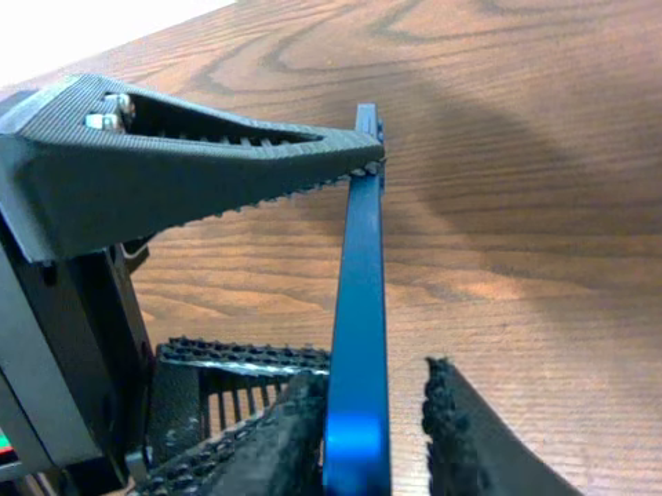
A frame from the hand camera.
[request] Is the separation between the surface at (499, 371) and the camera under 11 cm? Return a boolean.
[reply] False
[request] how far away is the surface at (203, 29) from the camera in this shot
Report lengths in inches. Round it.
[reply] About 20 in
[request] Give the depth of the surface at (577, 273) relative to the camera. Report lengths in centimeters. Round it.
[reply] About 26 cm
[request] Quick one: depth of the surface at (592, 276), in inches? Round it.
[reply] About 10 in
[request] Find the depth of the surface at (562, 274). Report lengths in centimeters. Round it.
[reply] About 26 cm
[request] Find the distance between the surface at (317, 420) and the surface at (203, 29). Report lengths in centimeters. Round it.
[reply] About 53 cm
